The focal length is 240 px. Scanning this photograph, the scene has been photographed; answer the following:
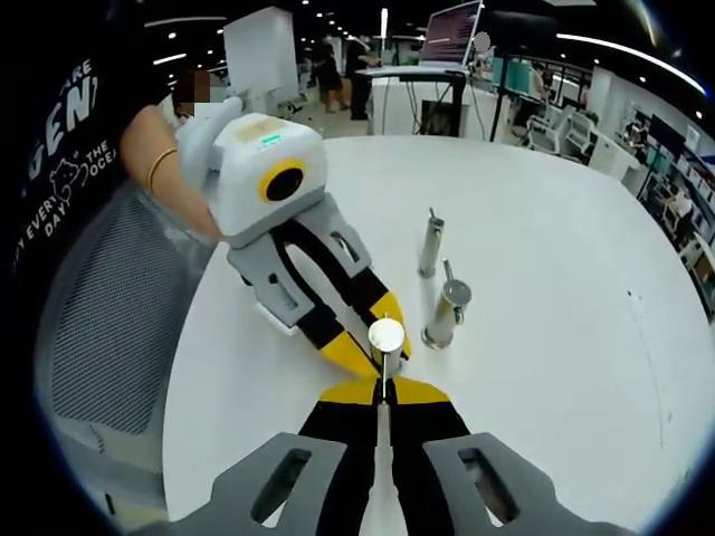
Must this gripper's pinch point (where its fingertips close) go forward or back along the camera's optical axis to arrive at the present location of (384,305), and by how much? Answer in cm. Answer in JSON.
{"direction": "forward", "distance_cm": 2.9}

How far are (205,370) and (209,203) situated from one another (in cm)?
15.6

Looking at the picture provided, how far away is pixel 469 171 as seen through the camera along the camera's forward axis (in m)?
0.372

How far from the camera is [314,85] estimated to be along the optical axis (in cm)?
355.8

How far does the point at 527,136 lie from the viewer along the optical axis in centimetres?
159.6

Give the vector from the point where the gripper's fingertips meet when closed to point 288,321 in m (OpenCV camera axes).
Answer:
(-0.054, -0.033, 0.008)

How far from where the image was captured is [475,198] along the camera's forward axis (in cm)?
31.7

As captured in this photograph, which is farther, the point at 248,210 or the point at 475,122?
the point at 475,122

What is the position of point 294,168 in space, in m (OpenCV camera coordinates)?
(-0.038, -0.051, 0.104)

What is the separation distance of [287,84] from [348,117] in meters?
1.236

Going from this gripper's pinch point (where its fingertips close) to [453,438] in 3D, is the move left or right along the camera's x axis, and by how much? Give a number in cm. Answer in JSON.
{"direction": "right", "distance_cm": 2.0}

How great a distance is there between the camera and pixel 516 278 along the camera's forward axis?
22.2 cm

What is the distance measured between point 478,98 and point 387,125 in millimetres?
818

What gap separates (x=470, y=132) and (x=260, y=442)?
218.2 cm

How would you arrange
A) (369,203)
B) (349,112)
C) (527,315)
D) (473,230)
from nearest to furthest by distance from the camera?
(527,315)
(473,230)
(369,203)
(349,112)

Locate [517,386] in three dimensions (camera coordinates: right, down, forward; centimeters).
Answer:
(11.9, 9.4, 15.2)

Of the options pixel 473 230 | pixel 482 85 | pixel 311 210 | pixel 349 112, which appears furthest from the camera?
pixel 349 112

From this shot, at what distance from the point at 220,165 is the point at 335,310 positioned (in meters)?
0.151

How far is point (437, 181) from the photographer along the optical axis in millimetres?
346

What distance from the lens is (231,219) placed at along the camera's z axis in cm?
10.5

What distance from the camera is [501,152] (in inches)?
17.75

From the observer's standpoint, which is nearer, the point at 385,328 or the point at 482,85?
the point at 385,328

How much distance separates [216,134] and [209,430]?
0.715 ft

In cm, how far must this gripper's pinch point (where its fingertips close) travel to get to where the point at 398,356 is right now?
1.8

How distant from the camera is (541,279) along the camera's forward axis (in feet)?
0.718

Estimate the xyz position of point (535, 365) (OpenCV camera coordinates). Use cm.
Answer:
(14.3, 8.2, 16.1)
